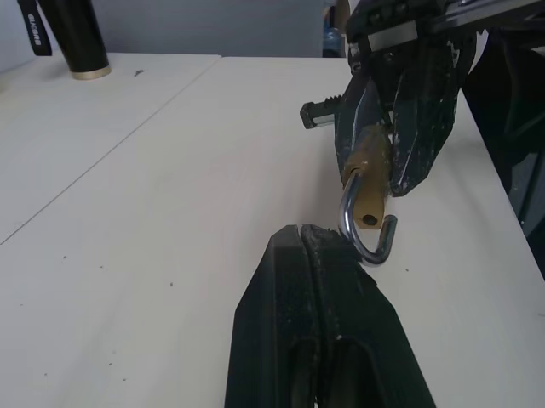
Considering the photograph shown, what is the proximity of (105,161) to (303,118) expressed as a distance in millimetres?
254

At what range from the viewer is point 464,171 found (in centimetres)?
29.3

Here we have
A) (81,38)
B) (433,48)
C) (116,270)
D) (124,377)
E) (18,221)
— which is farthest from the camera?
(81,38)

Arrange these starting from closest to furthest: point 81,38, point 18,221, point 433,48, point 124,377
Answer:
point 433,48 → point 124,377 → point 18,221 → point 81,38

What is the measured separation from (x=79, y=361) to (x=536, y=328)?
0.818 ft

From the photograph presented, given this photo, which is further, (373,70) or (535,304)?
(535,304)

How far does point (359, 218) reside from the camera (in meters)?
0.105

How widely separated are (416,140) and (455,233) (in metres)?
0.162

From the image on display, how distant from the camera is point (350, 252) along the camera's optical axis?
76 mm

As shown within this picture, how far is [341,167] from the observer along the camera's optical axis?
4.61 inches

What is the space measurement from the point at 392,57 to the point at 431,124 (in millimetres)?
40

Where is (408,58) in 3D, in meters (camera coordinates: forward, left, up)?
(0.132, -0.055, 0.059)

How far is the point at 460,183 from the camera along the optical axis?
28.1 centimetres

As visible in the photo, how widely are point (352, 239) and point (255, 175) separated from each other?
0.225m

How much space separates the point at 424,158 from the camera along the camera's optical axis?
0.103m

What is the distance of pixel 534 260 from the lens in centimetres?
21.5

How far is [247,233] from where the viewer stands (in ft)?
0.815

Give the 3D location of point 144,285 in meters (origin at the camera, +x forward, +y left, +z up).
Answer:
(0.217, 0.082, -0.051)

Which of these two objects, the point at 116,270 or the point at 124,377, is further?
the point at 116,270

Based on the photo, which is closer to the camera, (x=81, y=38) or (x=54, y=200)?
(x=54, y=200)

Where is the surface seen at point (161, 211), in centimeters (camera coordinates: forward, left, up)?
(27.4, 9.0, -0.3)

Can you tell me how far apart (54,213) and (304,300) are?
291 mm

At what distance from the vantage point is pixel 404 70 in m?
0.129
